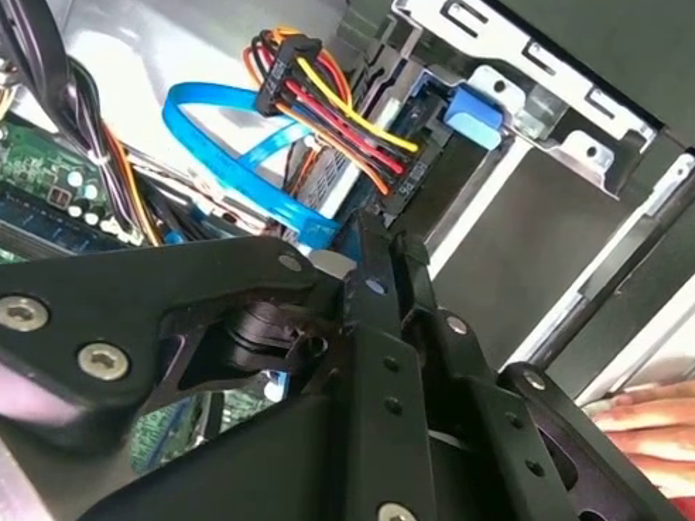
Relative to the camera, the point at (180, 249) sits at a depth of 0.096m.
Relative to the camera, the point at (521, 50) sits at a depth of 0.145m.
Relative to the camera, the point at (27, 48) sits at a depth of 0.181m.
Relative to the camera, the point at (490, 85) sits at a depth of 0.158m.
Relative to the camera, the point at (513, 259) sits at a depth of 0.254m.
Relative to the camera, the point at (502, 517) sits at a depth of 0.075m.
